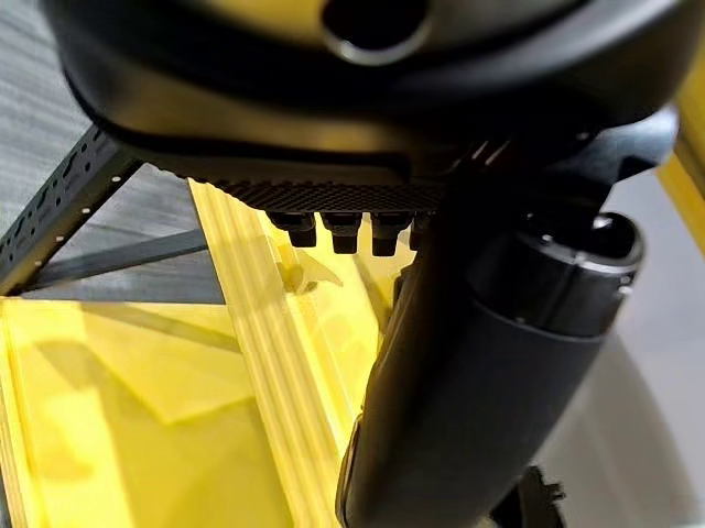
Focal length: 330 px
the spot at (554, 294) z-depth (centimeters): 6.0
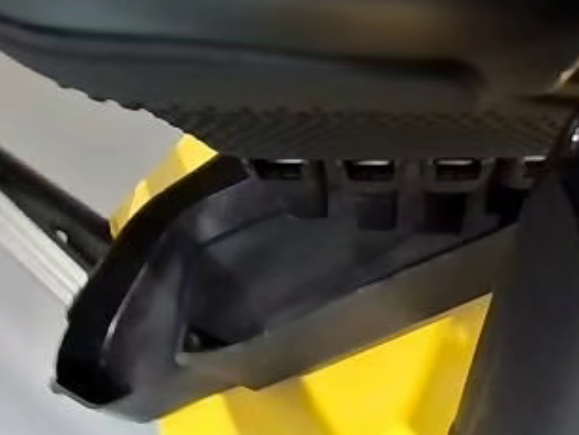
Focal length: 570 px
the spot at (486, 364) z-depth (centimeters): 7.6
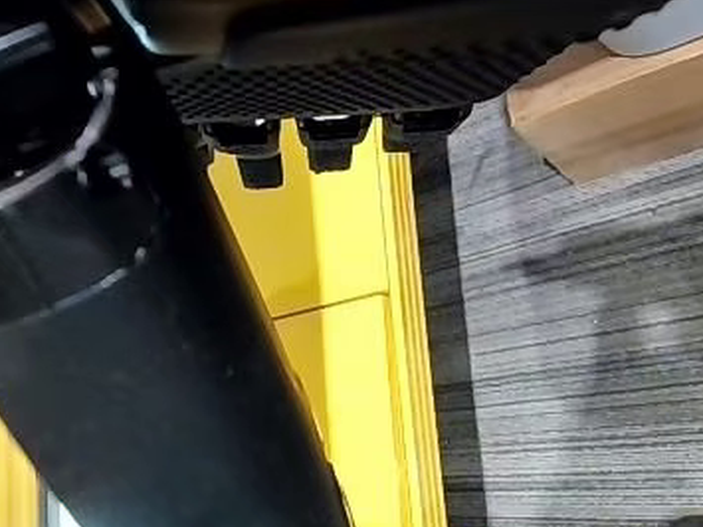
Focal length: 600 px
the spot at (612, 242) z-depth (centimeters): 65.5
